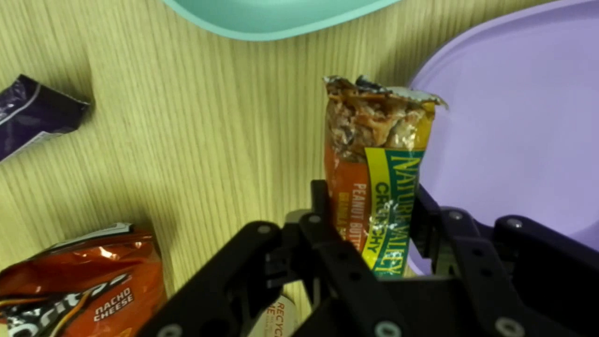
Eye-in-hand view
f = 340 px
Tell me the distance between the camera and the rounded lavender plastic plate at pixel (514, 140). Give it in millimetres.
~224 mm.
Which of these two is further from the camera: pixel (380, 143), pixel (585, 35)?
Pixel (585, 35).
Need depth of pixel (321, 293) from the camera. Give it in millimetres.
~103 mm.
Let me know the depth of pixel (390, 226). Give it in millimetres.
~147 mm.
If I drew a straight line from pixel (321, 293) to the rounded lavender plastic plate at pixel (514, 140), how long would it be in millimetres?
~188 mm.
